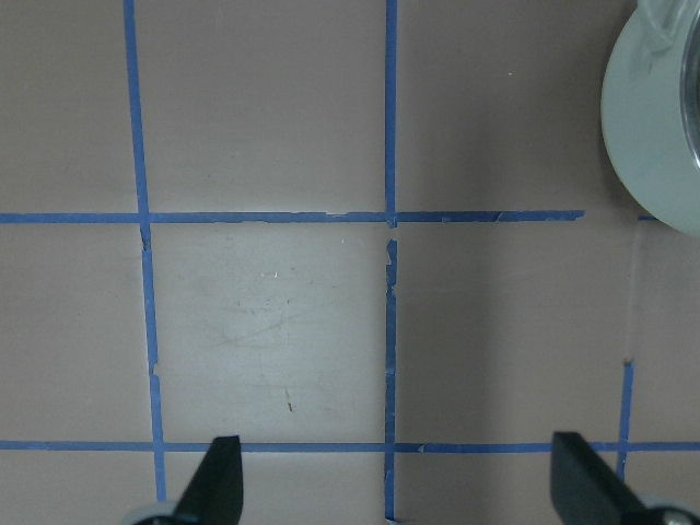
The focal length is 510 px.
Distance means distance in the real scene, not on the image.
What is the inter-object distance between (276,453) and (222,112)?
0.345 meters

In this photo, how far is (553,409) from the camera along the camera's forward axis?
516 mm

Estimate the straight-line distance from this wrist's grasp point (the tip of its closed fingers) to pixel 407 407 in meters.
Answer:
0.370

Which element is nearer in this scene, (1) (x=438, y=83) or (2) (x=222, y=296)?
(1) (x=438, y=83)

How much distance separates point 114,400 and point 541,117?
1.659 feet

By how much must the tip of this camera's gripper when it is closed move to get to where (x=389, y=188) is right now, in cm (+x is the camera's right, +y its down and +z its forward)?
(2.3, -13.0, 32.2)

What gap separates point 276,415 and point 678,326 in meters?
0.412

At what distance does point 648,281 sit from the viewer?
49.3 centimetres

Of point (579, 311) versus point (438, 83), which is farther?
point (579, 311)

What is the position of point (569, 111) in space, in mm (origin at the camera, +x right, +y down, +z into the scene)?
(200, -142, 469)

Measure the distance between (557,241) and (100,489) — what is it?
53.5 cm

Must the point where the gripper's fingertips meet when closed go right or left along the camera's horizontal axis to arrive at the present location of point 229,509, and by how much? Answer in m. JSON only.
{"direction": "left", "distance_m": 0.044}

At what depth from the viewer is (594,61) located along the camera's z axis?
46.1cm

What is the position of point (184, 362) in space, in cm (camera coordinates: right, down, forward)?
(-17.0, 9.9, 51.3)

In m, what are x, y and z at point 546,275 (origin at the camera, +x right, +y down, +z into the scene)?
(0.188, 0.010, 0.494)

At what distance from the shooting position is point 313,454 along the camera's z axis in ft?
1.728

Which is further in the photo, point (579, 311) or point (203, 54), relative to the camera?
point (579, 311)

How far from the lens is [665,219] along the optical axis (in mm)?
428

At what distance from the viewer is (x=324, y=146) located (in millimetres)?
477

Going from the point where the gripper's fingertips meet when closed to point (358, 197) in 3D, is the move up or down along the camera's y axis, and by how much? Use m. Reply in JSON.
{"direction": "up", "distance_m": 0.122}

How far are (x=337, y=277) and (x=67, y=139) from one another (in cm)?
28.7

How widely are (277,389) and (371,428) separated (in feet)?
0.342

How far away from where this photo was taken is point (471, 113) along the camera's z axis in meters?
0.470

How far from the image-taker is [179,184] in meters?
0.484

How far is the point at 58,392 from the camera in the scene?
52.0 centimetres
